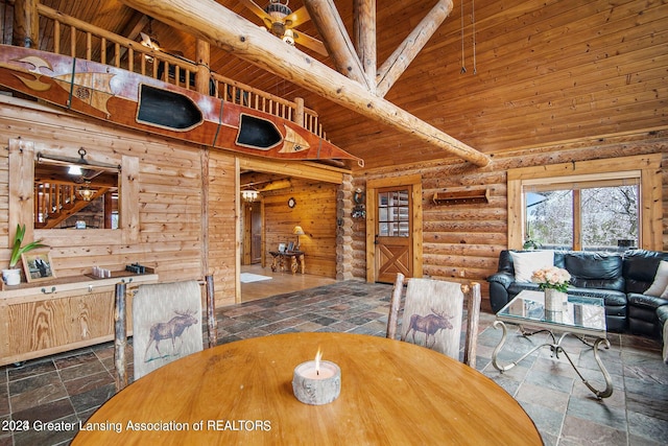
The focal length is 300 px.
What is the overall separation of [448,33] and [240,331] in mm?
4729

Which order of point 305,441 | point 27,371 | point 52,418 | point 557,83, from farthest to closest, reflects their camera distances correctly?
1. point 557,83
2. point 27,371
3. point 52,418
4. point 305,441

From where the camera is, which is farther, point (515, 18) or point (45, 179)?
point (45, 179)

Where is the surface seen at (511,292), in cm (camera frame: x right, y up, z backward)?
(246, -97, -421)

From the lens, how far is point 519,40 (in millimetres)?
3887

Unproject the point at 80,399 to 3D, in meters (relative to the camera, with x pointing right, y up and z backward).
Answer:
(-1.84, -1.28, -2.21)

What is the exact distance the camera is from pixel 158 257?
13.7 feet

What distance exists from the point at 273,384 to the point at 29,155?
392 centimetres

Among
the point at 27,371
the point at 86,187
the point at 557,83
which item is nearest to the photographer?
the point at 27,371

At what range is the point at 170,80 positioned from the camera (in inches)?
183

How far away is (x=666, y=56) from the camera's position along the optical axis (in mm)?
3480

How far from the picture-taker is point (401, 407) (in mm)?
884

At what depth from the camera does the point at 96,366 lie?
2.76 meters

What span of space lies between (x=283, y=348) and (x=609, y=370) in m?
3.10

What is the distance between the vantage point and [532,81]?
4.19 meters

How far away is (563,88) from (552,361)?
353cm

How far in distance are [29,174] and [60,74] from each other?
1.11 meters

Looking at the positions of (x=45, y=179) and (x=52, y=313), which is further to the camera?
(x=45, y=179)

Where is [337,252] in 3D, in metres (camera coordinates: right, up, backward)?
(0.09, -0.70, -7.29)

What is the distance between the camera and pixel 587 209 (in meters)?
4.82

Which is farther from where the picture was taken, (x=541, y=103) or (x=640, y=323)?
(x=541, y=103)

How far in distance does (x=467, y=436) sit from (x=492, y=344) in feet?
9.74

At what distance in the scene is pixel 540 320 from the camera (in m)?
2.54
